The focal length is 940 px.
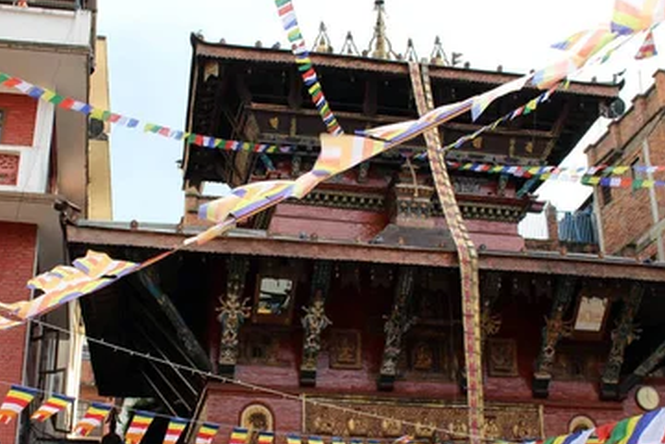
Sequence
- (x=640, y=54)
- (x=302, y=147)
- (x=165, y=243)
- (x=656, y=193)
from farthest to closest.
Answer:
(x=656, y=193)
(x=302, y=147)
(x=165, y=243)
(x=640, y=54)

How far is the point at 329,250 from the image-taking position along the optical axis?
16.3m

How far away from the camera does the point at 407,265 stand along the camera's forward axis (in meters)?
16.7

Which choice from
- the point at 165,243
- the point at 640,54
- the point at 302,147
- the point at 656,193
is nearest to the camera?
the point at 640,54

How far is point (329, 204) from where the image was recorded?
798 inches

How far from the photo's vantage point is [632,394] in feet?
61.1

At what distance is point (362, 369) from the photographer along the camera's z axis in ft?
57.6

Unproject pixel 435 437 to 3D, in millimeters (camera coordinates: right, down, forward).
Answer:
(1824, 3831, 16653)

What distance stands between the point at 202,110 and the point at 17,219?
5.65 meters

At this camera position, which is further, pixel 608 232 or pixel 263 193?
pixel 608 232

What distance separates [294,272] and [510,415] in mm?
4893

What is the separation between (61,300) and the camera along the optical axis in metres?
10.7

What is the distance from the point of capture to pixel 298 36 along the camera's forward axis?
40.8ft

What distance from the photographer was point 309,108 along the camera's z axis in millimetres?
20257

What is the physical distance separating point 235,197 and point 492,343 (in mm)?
9446

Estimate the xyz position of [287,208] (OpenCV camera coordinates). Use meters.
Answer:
(-0.96, -0.29, 19.96)

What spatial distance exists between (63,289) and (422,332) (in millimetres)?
8772

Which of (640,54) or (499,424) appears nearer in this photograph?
(640,54)

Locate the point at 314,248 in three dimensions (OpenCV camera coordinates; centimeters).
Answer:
(-31, 47, 1627)

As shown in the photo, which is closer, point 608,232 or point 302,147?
point 302,147

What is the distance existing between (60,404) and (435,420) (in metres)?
6.86

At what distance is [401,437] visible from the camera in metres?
16.4

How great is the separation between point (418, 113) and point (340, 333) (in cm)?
578
